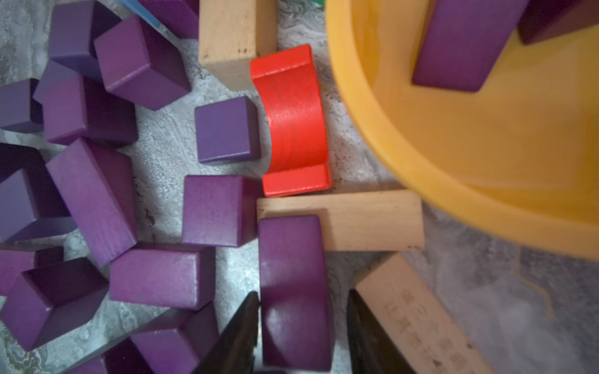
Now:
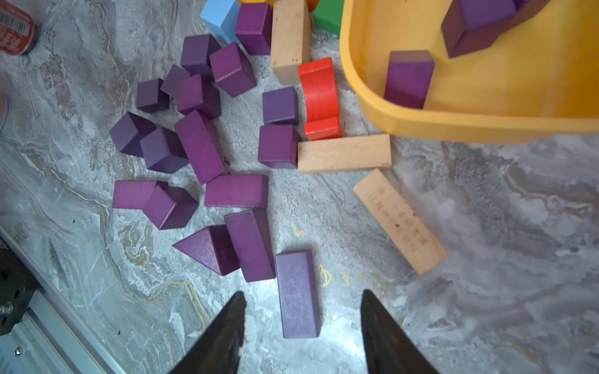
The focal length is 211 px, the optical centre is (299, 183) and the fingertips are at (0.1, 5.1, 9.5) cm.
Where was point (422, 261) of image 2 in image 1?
out of view
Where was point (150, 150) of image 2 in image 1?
[8, 209]
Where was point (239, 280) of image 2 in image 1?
out of view
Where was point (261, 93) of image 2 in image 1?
[196, 107]
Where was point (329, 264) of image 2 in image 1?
out of view
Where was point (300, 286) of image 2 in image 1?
out of view
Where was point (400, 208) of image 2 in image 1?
[442, 333]
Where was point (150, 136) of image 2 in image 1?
[6, 186]
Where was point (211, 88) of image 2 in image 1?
[109, 97]
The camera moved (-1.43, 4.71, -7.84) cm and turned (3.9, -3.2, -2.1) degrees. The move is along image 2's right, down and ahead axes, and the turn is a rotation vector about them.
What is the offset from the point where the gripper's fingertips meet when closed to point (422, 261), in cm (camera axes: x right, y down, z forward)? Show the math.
Same point in image 1: out of view, so can't triangulate
Depth ≈ 14.9 cm
Right of the camera ≈ 8.7 cm
Down from the camera ≈ 5.2 cm
Offset = (right, down, depth) - fingertips = (8.7, 5.2, 14.9) - (0.1, 5.1, 9.5) = (8.6, 0.1, 5.4) cm
Between the fingers? no
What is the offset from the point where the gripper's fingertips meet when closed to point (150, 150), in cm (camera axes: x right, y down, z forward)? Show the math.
Same point in image 1: (8, 209)
Lens distortion: small
Corrected for the turn = (8, 209) rotated by (-3.9, 3.2, 2.1) degrees = (37, 211)
Disparity in x = 37 - 150 = -113 px
Pixels from centre = 37 - 299 = -262 px
Depth = (focal length * move right - pixels from centre * move ahead) / disparity = (211 * (-1.43) - (-262) * (-7.84)) / (-113) = (-301.73 - 2054.08) / (-113) = -2355.81 / (-113) = 20.8 cm
Right of the camera ≈ -14.8 cm
Down from the camera ≈ -3.1 cm
Offset = (right, down, depth) - fingertips = (-14.8, -3.1, 20.8) - (0.1, 5.1, 9.5) = (-14.9, -8.2, 11.3) cm
Between the fingers? no
